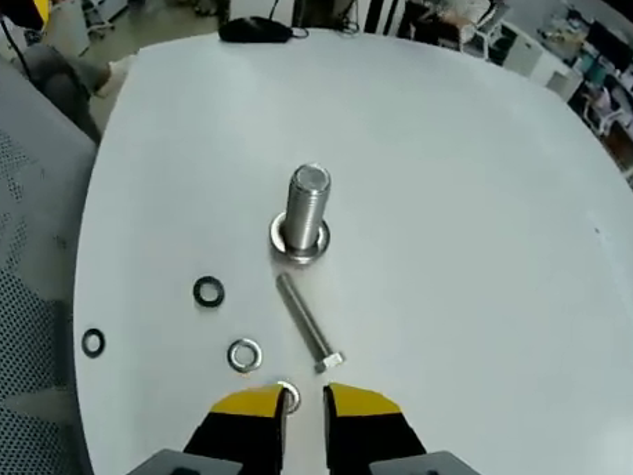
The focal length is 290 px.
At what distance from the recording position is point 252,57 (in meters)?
0.334

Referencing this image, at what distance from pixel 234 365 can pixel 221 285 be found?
49 mm

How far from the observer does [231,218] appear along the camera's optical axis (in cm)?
19.4

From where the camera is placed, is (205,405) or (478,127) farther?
(478,127)

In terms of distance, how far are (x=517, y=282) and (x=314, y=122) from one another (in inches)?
9.20

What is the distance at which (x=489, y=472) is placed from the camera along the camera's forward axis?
122 millimetres

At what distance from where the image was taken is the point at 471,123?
329 mm

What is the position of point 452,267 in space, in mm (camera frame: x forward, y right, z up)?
(201, 102, -21)

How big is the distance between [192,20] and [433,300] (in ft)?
12.802

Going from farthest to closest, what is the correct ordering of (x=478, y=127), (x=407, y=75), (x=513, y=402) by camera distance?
(x=407, y=75), (x=478, y=127), (x=513, y=402)

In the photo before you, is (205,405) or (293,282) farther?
(293,282)

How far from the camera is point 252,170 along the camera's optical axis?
0.220 meters

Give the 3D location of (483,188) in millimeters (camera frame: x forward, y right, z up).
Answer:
(258, 168, 51)

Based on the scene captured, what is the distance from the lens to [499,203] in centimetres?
25.2

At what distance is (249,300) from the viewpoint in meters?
0.166

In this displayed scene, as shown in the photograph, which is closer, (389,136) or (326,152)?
(326,152)

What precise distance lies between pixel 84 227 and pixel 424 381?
262mm

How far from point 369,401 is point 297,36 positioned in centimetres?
49.5

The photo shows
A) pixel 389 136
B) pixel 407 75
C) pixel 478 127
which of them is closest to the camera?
pixel 389 136

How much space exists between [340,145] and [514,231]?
0.185 metres

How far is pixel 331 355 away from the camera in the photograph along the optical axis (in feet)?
0.489

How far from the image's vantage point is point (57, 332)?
0.139 m

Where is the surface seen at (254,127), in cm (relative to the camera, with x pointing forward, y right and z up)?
(24.9, -5.4, 10.1)
